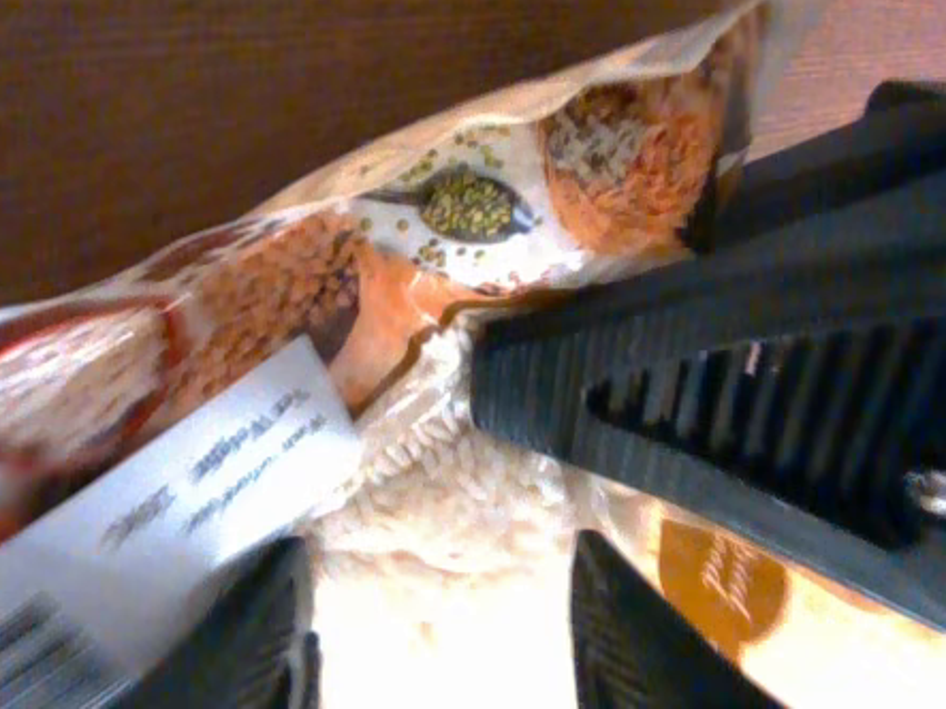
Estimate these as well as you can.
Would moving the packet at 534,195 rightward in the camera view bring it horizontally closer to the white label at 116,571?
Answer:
no
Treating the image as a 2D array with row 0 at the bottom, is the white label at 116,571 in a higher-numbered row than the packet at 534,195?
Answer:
no
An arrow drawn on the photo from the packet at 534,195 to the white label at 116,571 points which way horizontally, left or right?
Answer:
left
